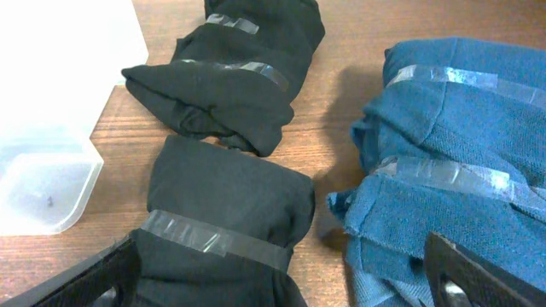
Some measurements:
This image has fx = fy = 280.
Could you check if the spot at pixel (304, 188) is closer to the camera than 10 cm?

No

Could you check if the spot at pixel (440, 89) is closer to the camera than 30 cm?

Yes

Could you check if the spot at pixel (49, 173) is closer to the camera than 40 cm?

Yes

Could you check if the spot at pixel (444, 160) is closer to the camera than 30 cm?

Yes

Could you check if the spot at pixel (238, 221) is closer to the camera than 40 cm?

Yes

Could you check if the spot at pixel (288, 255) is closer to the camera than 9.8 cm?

No

